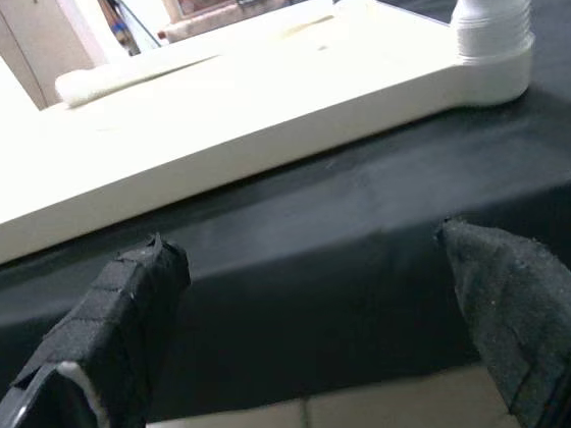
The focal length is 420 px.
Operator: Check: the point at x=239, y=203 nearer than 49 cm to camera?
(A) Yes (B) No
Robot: A
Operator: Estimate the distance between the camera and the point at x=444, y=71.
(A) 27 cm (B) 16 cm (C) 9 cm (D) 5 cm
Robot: A
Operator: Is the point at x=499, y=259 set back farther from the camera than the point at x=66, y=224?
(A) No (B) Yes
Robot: A
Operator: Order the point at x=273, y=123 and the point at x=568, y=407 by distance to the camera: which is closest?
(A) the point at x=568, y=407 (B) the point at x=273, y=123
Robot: A
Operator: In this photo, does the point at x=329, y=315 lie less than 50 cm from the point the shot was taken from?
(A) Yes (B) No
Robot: A
